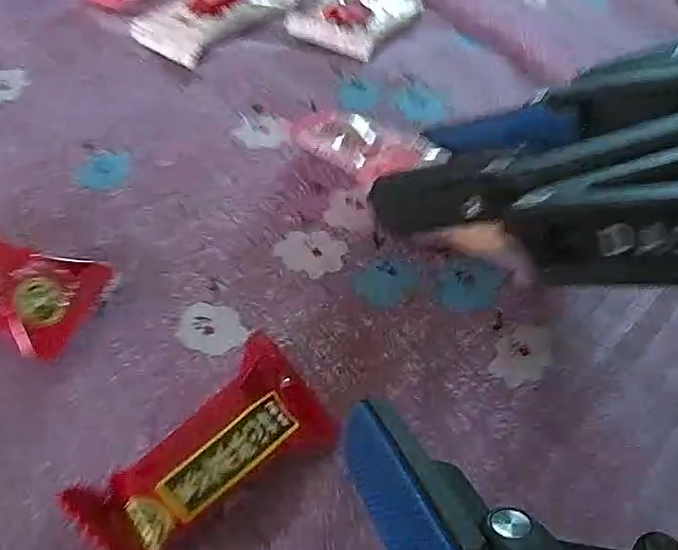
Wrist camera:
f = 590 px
### Tell me the distance from the camera to the spot at pixel column 245, row 74.
1: 223 mm
2: 1002 mm
3: 473 mm
1

### How far back from the lens is the spot at pixel column 545, row 177?
1: 122 mm
2: 252 mm
3: 59 mm
1

### Out of the spot at pixel column 419, row 340 and the spot at pixel column 466, row 113, which is closer in?
1: the spot at pixel column 419, row 340
2: the spot at pixel column 466, row 113
1

### Depth reading at the spot at pixel column 355, row 134?
1: 98 mm
2: 198 mm
2

### the depth at the spot at pixel column 182, row 215?
1: 313 mm
2: 179 mm
3: 59 mm
4: 102 mm
2

